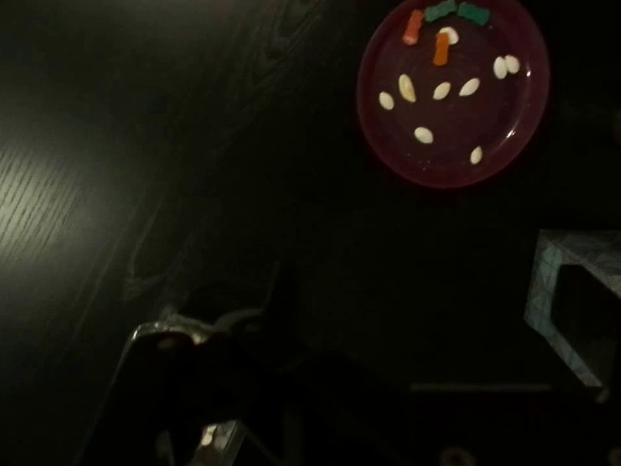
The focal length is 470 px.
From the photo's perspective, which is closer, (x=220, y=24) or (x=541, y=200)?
(x=220, y=24)

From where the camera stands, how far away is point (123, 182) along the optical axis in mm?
497

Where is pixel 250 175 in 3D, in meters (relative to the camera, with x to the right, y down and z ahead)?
(-0.062, -0.059, 0.495)

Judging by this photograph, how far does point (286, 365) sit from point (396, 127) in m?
0.411

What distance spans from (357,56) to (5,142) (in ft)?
1.173

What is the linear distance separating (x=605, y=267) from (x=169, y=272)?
1.424 feet

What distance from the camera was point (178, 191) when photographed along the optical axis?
500mm

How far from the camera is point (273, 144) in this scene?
486 millimetres

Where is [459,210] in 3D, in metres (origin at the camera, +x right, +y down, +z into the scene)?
(0.162, -0.024, 0.507)

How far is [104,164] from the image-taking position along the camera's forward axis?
19.37 inches

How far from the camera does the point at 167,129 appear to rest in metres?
0.482

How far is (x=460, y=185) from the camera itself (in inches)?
18.81

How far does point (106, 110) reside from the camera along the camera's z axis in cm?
47.8

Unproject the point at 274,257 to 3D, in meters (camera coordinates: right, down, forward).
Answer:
(-0.039, 0.027, 0.521)

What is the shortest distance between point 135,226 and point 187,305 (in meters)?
0.102

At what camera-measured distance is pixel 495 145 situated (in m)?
0.479

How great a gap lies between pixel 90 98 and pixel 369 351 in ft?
1.310

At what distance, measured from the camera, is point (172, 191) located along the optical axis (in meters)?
0.500

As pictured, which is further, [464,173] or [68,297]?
[68,297]

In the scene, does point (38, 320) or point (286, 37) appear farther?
point (38, 320)

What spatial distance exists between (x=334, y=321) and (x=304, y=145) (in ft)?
0.663
